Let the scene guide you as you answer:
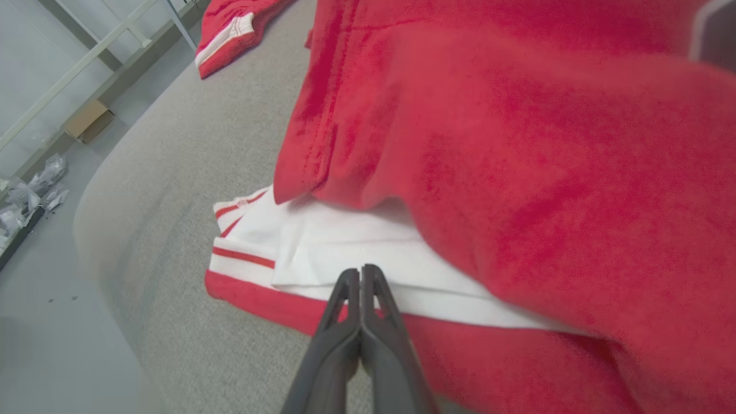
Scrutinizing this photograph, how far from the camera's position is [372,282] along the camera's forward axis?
0.297 ft

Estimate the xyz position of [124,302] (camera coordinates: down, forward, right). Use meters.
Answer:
(0.061, 0.205, -0.156)

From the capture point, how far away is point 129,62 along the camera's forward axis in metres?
2.01

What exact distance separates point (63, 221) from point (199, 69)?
1470 mm

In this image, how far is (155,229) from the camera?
0.23m

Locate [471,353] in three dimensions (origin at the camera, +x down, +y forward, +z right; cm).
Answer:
(4.0, 8.9, 2.8)

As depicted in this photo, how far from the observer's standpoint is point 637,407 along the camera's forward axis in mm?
68

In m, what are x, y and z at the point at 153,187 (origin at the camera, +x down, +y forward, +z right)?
(-0.016, 0.266, -0.171)

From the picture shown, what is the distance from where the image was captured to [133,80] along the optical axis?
2.02 meters

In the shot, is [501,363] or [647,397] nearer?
[647,397]

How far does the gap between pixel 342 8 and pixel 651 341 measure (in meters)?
0.16

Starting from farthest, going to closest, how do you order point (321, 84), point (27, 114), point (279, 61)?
point (27, 114) → point (279, 61) → point (321, 84)

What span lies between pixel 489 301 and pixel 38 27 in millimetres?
2564

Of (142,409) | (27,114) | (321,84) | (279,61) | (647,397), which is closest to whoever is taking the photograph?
(647,397)

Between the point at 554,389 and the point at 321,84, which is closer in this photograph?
the point at 554,389

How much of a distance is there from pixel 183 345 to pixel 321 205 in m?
0.10

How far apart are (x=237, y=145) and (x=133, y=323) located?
12.8 centimetres

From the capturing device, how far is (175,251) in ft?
0.67

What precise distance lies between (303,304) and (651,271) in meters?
0.10

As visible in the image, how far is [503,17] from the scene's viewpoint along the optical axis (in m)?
0.12

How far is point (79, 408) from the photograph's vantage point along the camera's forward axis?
2.265ft

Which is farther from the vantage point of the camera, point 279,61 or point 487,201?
point 279,61

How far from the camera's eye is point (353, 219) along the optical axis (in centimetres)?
12.8
